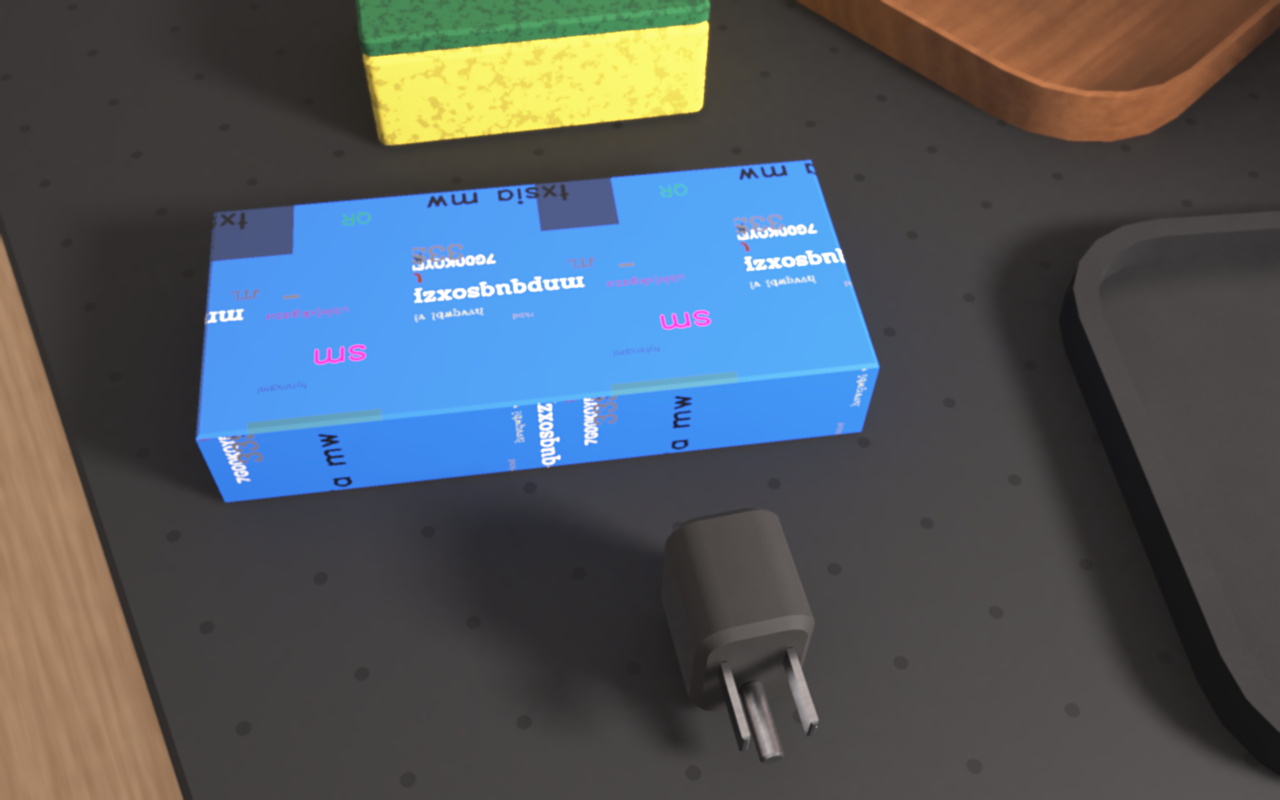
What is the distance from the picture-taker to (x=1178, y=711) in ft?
0.823

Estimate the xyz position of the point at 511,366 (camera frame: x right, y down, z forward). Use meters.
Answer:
(-0.028, -0.007, 0.267)

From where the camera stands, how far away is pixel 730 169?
0.305 metres

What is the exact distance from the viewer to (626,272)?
284 millimetres

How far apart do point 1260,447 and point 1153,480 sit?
0.037m

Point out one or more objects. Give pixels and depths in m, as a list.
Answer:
- box (525,329): 0.274 m

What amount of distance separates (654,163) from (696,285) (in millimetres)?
73

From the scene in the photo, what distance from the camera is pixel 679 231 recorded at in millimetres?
292

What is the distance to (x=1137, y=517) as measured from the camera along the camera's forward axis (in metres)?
0.275

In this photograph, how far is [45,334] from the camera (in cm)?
30.3

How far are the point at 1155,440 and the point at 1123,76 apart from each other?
5.51 inches

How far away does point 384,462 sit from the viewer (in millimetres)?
272

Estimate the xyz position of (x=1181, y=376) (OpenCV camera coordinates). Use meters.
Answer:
(0.130, -0.006, 0.299)

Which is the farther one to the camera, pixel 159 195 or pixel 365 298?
pixel 159 195

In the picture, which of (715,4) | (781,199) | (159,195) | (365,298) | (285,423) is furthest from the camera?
(715,4)

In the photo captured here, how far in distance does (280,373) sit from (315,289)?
24 mm

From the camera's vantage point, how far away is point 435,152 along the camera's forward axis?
1.131ft

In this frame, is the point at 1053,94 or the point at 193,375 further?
the point at 1053,94
